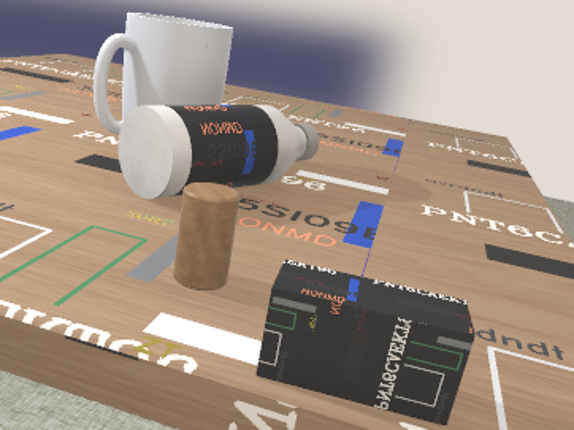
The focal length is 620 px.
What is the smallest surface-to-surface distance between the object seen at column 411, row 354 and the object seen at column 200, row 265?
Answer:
0.048 m
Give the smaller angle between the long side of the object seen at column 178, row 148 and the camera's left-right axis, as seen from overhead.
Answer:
48°
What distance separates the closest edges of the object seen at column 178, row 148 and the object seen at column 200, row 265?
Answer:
0.082 m
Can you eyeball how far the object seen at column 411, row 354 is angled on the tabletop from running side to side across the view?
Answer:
9°
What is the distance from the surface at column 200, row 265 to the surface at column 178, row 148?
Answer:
0.115 m
